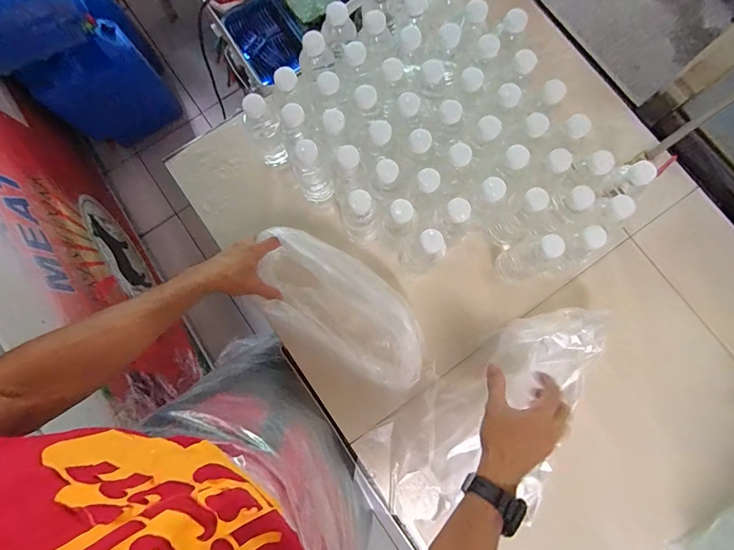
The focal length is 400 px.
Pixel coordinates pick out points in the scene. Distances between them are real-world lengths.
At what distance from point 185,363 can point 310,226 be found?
0.752 metres

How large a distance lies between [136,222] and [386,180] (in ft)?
4.358

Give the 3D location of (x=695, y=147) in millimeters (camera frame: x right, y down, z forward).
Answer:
(586, -227, 705)

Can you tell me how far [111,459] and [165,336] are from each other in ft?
3.002

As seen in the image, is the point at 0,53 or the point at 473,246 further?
the point at 0,53

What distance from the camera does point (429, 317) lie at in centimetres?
68.8

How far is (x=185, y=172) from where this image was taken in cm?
72.3

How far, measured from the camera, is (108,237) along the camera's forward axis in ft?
4.100

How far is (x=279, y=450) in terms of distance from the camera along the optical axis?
46.7 centimetres

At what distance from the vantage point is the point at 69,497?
249mm

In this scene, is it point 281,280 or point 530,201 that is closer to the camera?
point 530,201

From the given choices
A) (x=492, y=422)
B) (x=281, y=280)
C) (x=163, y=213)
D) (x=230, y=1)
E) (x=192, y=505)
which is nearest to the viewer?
(x=192, y=505)

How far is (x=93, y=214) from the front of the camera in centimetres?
120.9

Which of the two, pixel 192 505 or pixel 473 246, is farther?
pixel 473 246

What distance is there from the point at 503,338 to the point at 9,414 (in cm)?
61.6

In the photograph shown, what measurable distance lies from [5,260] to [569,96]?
3.596 feet

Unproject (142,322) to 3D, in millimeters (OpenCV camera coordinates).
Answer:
(-265, 57, 468)

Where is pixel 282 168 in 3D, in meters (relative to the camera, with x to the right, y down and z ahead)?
(-0.154, -0.194, 0.715)

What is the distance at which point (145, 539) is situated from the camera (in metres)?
0.231

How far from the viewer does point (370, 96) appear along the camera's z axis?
1.866 ft

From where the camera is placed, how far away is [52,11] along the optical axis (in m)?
1.100

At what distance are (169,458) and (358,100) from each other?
49.4cm

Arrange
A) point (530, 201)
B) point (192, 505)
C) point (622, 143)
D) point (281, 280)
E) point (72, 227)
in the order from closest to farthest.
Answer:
1. point (192, 505)
2. point (530, 201)
3. point (281, 280)
4. point (622, 143)
5. point (72, 227)
